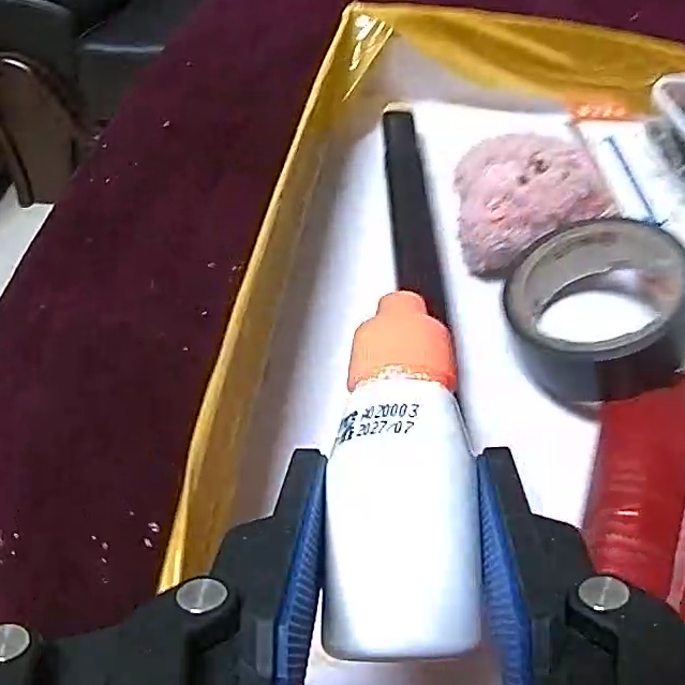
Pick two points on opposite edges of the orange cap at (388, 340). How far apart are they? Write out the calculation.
True size ~ 1.9 cm
Edge pixels: (354, 340), (452, 341)
Size in pixels = sqrt((452 - 354)**2 + (341 - 340)**2) = 98 px
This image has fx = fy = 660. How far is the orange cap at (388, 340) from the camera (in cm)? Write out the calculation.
Distance = focal length * true size / size in pixels = 660 * 1.9 / 98 = 12.8 cm
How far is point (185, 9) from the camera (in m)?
1.060
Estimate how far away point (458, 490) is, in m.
0.103
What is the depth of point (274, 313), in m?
0.188
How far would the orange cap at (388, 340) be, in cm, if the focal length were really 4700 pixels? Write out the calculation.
Distance = focal length * true size / size in pixels = 4700 * 1.9 / 98 = 91.1 cm
